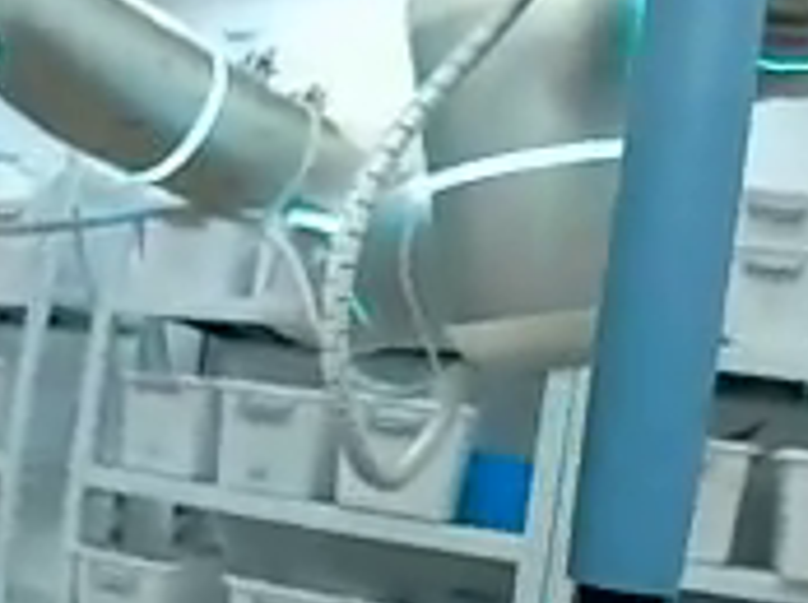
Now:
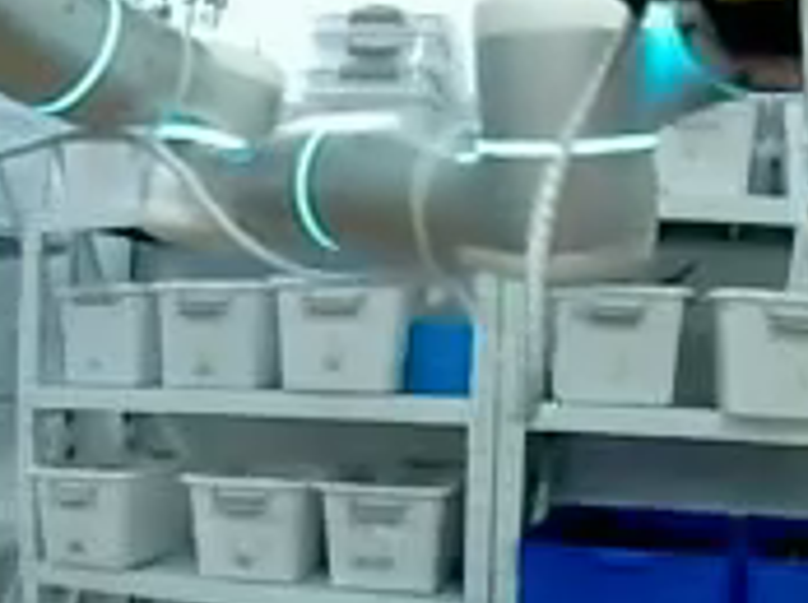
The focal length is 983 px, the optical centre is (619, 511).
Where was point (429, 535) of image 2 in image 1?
out of view
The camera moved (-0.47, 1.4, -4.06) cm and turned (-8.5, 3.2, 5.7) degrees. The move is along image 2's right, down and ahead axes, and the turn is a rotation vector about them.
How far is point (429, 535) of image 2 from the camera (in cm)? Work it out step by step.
In image 1: out of view, so can't triangulate
Depth ~ 202.7 cm
